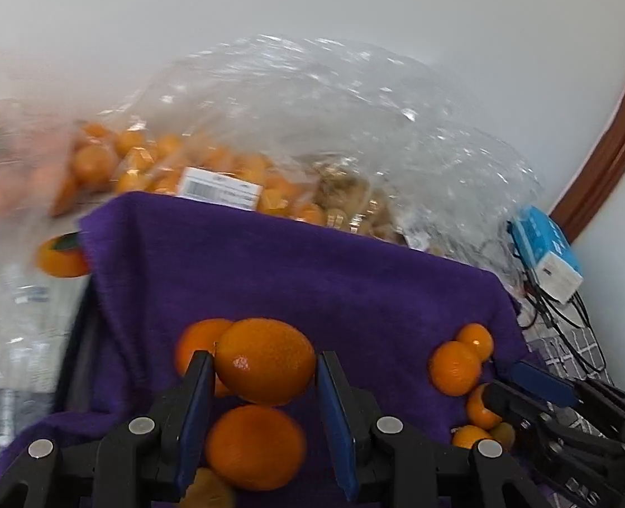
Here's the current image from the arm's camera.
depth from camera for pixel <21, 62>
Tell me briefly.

About 191 millimeters.

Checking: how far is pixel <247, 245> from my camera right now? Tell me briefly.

Estimated at 223 millimeters.

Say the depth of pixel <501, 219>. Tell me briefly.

Maybe 383 millimeters.

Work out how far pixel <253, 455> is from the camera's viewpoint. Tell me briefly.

Pixel <253, 455> sits about 120 millimeters away.

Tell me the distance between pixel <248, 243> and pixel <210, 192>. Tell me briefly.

About 47 millimeters.

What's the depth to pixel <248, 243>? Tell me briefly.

Roughly 223 millimeters from the viewpoint.

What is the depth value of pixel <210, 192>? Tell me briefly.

Maybe 231 millimeters.

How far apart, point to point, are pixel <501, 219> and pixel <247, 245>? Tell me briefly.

I get 326 millimeters.

